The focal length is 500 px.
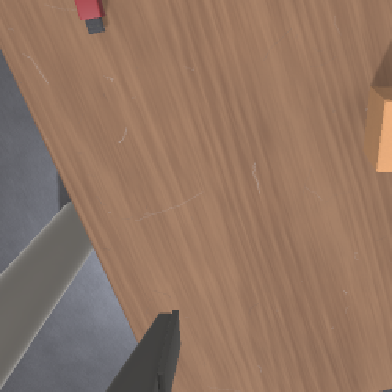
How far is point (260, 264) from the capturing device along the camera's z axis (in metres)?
0.29

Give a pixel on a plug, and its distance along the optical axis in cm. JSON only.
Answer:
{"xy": [88, 0], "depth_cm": 23.5}

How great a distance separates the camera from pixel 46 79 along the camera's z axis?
26.1cm

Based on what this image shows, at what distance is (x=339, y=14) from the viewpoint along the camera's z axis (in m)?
0.23

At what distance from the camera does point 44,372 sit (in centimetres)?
114.4

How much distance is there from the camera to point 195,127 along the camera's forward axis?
0.26m

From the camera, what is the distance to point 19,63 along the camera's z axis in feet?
0.85

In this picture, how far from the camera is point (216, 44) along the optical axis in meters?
0.24

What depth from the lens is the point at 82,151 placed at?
27.4 centimetres
